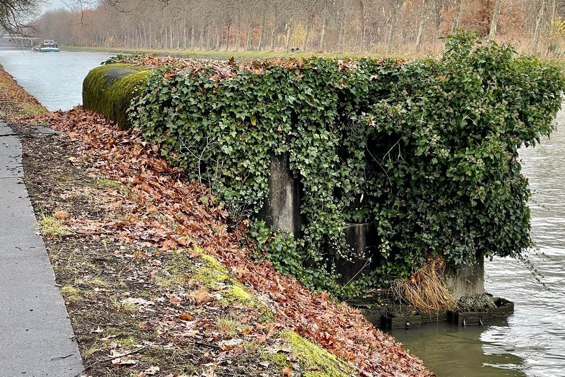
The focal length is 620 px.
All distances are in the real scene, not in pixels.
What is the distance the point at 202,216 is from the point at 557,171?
613 inches

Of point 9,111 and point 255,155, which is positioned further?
point 9,111

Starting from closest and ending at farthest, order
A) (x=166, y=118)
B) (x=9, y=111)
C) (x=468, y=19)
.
(x=166, y=118), (x=9, y=111), (x=468, y=19)

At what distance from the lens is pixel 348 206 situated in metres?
11.7

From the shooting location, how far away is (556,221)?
16.3m

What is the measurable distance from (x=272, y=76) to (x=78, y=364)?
6993 mm

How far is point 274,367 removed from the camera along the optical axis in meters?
4.55

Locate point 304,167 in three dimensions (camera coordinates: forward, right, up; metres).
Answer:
(10.76, 0.38, 0.37)

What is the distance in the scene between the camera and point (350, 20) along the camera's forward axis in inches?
3068

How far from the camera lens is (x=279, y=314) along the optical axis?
6.37 metres

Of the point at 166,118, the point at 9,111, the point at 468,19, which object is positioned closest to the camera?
the point at 166,118

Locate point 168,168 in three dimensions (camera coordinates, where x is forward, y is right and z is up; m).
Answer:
(10.23, -1.88, 0.33)

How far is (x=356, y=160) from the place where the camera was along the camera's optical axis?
11484 millimetres

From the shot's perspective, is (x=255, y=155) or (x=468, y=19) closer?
(x=255, y=155)

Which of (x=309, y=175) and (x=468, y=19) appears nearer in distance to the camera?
(x=309, y=175)

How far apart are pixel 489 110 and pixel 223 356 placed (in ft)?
25.2

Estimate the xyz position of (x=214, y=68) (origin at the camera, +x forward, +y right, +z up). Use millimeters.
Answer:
(10250, -1119, 1994)

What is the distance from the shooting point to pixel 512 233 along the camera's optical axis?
37.6 ft

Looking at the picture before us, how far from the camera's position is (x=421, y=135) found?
35.4ft

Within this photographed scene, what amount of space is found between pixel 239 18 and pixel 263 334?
252 ft

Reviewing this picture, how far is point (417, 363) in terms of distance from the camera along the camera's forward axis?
9023 millimetres

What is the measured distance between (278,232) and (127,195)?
10.7 feet

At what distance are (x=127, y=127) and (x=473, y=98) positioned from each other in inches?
239
